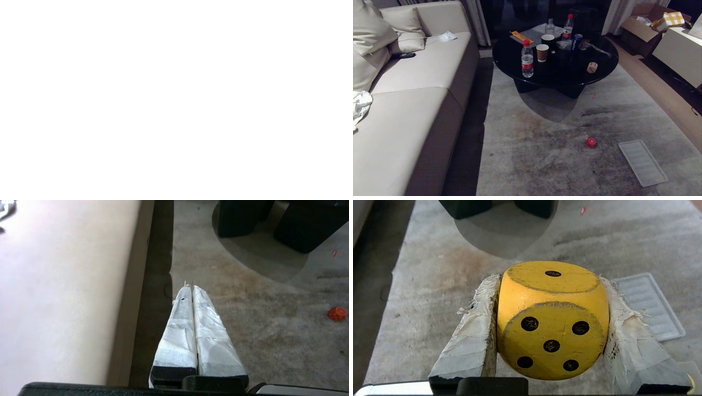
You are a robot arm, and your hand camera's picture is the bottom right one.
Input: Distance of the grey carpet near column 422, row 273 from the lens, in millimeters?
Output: 978 mm.
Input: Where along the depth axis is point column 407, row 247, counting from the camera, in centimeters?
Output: 108.8 cm.
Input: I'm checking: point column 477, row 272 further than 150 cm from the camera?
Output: No.
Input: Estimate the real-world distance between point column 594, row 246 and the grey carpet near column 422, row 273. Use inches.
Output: 32.5 in.
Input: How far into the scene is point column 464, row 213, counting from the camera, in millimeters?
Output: 1110 mm.
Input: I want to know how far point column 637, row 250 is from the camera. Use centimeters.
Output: 87.5 cm.
